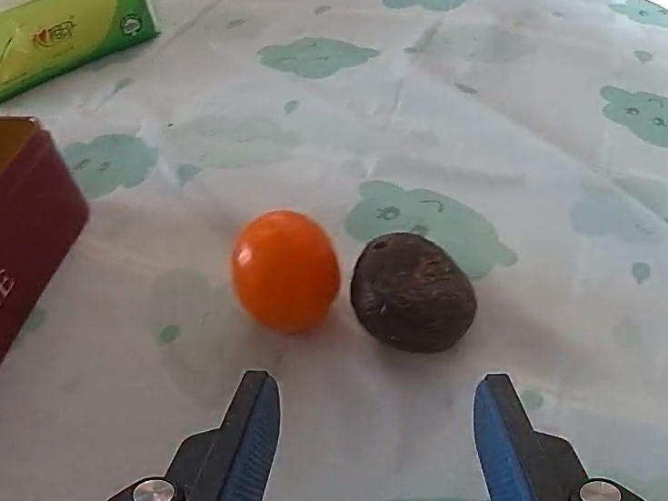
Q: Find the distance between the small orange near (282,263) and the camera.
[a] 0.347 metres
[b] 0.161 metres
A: b
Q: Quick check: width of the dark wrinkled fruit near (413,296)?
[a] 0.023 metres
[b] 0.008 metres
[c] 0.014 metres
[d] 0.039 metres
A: d
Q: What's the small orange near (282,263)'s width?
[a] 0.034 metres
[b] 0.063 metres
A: a
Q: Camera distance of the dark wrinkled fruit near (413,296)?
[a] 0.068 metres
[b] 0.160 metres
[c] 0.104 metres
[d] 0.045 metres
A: b
